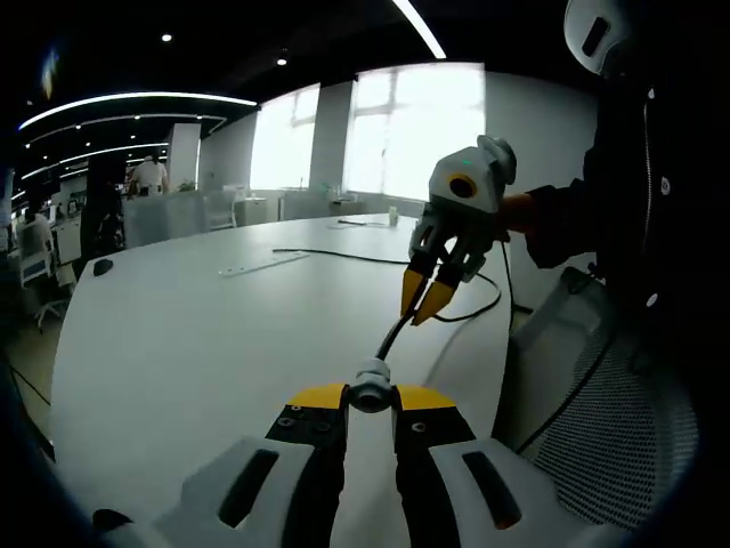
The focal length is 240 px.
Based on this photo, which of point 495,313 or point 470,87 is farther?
point 470,87

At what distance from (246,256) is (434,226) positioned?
605 millimetres

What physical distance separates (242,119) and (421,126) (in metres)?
4.025

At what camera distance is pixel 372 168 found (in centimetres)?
281.8

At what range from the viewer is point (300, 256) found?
2.335 ft

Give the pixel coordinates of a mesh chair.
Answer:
[616,424]

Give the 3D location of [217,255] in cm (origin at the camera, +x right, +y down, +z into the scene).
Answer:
(-47.6, -6.7, 65.0)

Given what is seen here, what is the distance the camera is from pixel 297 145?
10.917ft

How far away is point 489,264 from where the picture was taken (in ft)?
2.861

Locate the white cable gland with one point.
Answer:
[371, 387]

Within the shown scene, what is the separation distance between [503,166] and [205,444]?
0.376 meters

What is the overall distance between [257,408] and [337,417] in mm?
182

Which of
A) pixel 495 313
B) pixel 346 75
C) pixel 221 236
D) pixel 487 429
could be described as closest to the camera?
pixel 487 429

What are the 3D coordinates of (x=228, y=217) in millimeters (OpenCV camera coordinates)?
(-2052, -863, 3037)

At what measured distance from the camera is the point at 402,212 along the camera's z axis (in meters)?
2.743

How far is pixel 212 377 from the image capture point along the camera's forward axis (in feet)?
0.735

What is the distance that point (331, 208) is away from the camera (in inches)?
109.83

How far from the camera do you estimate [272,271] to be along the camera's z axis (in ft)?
1.872

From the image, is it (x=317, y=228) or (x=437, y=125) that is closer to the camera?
(x=317, y=228)
